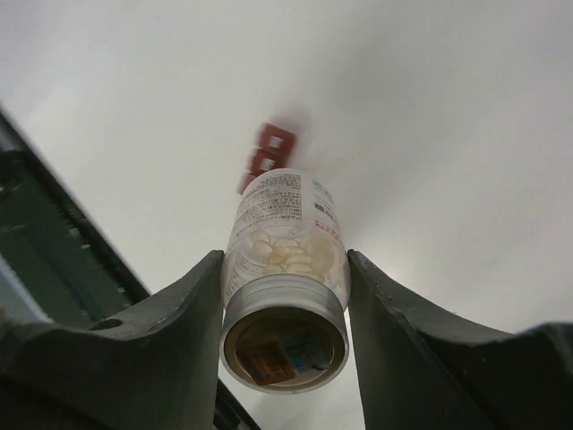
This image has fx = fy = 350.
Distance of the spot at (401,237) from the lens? 389 millimetres
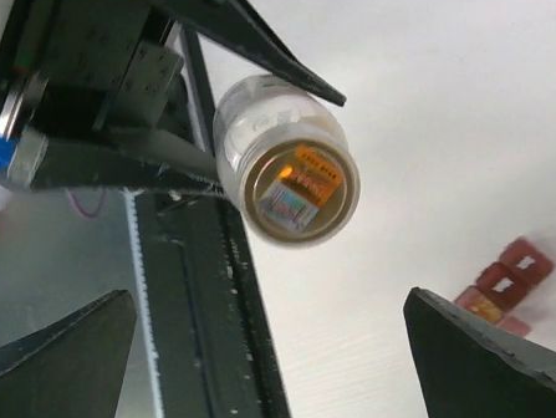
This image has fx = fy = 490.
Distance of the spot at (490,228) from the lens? 462 millimetres
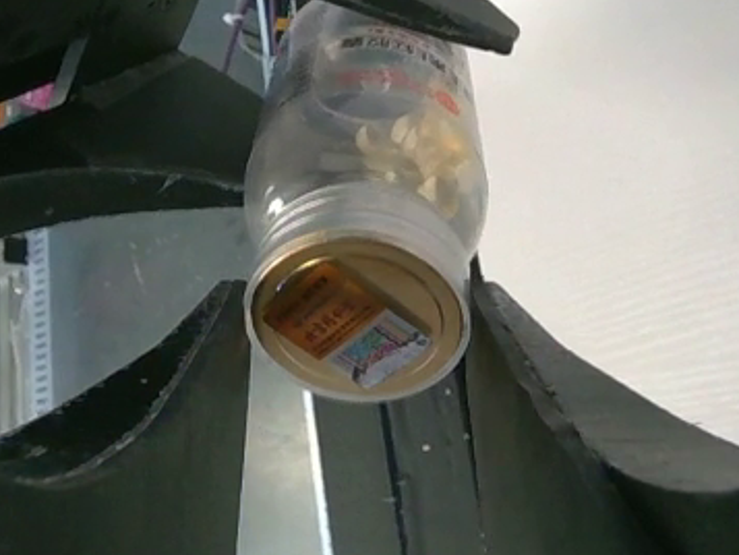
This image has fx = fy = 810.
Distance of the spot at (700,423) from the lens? 406 millimetres
